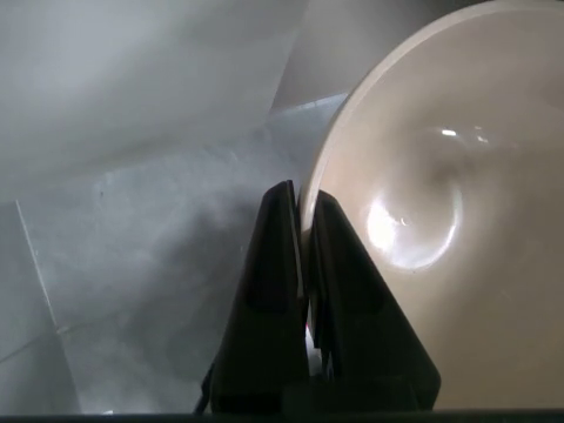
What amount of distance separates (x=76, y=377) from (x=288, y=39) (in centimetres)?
67.7

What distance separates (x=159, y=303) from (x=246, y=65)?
1.619 ft

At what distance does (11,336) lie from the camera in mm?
536

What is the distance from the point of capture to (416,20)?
0.614 metres

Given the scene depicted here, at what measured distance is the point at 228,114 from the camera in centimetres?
48.5

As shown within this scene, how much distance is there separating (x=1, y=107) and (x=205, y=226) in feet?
1.459

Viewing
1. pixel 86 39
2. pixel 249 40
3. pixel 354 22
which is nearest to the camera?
pixel 86 39

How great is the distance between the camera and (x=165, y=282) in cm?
68.6

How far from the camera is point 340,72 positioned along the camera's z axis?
1.978ft

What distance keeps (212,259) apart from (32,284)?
0.304 metres

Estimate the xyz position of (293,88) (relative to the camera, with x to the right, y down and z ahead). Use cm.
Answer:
(1.8, -19.0, 59.3)

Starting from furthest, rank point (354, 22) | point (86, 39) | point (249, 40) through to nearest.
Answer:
point (354, 22), point (249, 40), point (86, 39)

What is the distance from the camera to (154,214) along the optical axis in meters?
0.681

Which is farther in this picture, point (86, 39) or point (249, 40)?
point (249, 40)

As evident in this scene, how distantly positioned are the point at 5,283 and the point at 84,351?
190 millimetres

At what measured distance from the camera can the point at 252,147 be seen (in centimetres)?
71.4

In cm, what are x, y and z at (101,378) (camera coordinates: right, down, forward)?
(-32.7, 30.4, 67.4)

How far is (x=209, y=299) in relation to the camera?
0.699m

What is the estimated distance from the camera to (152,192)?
681 mm

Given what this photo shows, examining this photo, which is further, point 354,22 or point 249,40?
point 354,22

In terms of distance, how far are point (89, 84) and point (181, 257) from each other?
0.451 m

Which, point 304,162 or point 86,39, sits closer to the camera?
point 86,39

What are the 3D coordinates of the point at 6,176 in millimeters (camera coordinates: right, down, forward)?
(-325, -41, 438)
